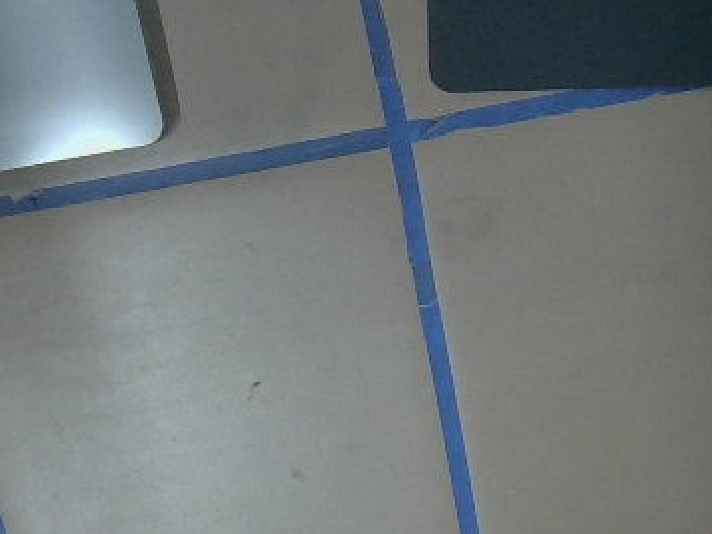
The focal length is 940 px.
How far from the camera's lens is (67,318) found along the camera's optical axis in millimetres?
487

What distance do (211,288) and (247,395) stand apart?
0.06m

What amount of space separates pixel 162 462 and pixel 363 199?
0.569 ft

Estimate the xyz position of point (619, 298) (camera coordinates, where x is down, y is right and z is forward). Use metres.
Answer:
(0.015, 0.131, 0.458)

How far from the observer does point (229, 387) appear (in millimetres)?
485

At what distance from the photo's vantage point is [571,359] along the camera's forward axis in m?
0.47

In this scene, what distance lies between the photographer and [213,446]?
0.49 m

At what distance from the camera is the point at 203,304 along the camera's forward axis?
0.48 m

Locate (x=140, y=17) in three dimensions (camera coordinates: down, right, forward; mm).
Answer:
(-116, -99, 455)

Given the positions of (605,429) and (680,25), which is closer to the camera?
(680,25)

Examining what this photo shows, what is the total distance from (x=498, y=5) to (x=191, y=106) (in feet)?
0.50

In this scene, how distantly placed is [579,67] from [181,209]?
203mm

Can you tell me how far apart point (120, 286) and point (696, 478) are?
1.016ft

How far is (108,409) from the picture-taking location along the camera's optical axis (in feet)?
1.62

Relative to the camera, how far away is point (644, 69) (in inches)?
17.19

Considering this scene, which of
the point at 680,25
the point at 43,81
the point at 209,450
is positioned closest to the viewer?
the point at 680,25

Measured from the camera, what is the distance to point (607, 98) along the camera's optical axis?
442 millimetres

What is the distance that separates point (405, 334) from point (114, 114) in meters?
0.17

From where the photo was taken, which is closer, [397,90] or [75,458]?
[397,90]

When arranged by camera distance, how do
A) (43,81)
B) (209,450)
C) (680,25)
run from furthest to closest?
(209,450), (43,81), (680,25)

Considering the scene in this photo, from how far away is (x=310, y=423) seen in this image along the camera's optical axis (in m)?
0.48

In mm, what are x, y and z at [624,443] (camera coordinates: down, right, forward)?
(91, 138, 471)
